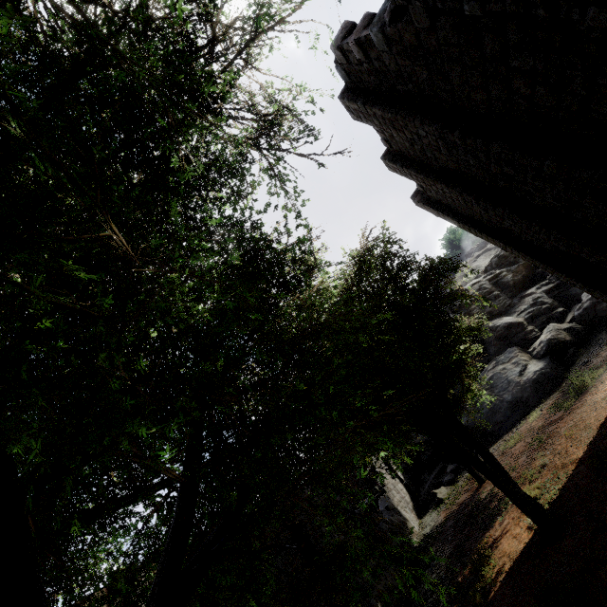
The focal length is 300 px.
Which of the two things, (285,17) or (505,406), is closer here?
(285,17)

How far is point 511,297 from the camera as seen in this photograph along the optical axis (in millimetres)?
26641

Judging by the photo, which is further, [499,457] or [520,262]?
[520,262]

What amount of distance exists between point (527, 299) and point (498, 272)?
3.94 metres

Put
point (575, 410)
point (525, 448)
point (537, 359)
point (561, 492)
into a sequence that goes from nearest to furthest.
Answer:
point (561, 492), point (575, 410), point (525, 448), point (537, 359)

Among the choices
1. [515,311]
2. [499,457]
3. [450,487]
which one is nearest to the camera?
[499,457]

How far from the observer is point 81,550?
2709 millimetres

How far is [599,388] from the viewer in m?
13.3

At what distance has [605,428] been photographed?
10.4 metres

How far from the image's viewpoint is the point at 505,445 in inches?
690

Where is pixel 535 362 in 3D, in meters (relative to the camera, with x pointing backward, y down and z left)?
(-20.31, 3.97, -15.52)

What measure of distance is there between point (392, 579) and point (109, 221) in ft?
54.1

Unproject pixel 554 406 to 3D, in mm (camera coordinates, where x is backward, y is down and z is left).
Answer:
(-16125, 5467, -13328)

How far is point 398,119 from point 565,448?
13292mm

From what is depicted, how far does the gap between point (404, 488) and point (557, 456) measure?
13.5 meters

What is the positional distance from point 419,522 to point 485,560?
1032 cm

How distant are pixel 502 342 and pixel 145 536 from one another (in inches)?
1062

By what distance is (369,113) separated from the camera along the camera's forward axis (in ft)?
33.7

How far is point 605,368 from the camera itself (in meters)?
14.4

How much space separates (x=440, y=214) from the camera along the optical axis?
17.5 m

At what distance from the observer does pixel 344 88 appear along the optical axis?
415 inches

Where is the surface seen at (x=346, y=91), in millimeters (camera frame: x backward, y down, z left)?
(-10469, -7312, -1489)

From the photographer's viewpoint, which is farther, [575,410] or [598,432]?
[575,410]
